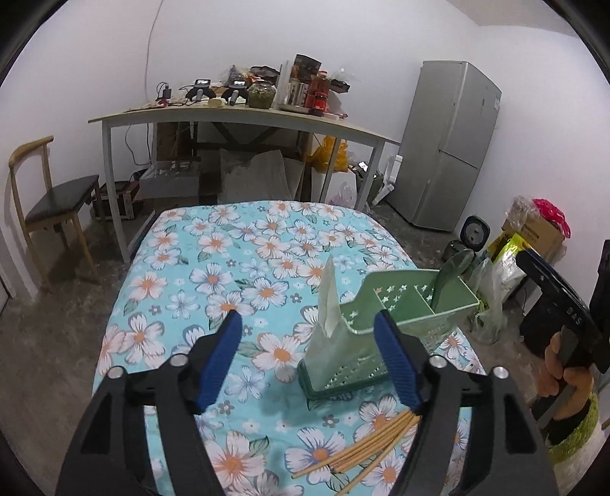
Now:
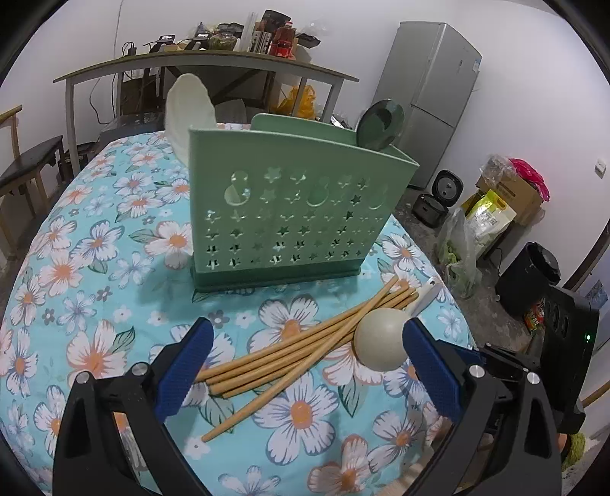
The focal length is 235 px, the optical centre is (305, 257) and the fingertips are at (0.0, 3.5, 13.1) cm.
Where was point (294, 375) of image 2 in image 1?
[386, 452]
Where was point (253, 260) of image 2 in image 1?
[357, 378]
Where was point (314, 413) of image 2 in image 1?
[396, 472]
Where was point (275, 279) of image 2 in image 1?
[365, 383]
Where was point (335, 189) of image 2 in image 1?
[425, 335]
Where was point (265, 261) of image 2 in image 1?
[364, 377]
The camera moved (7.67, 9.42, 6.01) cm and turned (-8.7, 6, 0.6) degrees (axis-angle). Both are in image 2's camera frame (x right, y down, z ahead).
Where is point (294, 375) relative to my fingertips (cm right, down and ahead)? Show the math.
Same point in image 1: (386, 452)
Lens distortion: too large to triangulate
Estimated depth ≈ 15.2 cm
Right of the camera ≈ -0.8 cm
Down from the camera ≈ 8.4 cm
From the fingertips = (right, down, depth) − fingertips = (-0.8, 8.4, 15.2) − (0.0, 3.5, 13.1) = (-0.8, 4.9, 2.1) cm
Would the fingertips close on that exact spot? no
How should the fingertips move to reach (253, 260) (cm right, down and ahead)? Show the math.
Same point in image 1: (357, 378)
Lens distortion: too large to triangulate
Estimated depth ≈ 19.2 cm
Right of the camera = (x − centre x) × depth / focal length = (253 − 305) × 19.2 / 235 = -4.2 cm
Down from the camera = (y − centre y) × depth / focal length = (260 − 257) × 19.2 / 235 = 0.2 cm
From the fingertips = (right, down, depth) − fingertips = (-4.2, 0.2, 19.2) − (0.0, 3.5, 13.1) = (-4.2, -3.3, 6.1) cm
Would the fingertips close on that exact spot? no
